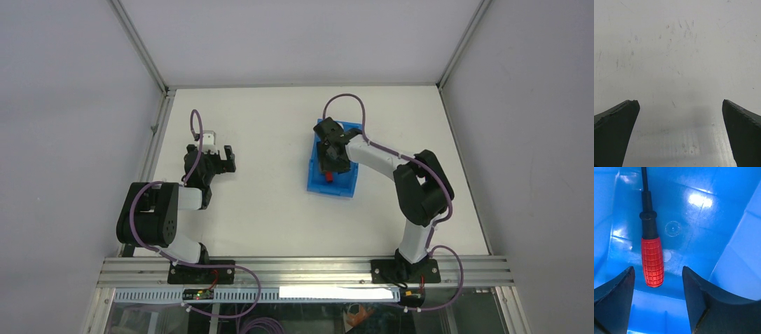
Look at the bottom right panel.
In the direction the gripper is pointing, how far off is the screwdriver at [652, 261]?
0.012 m
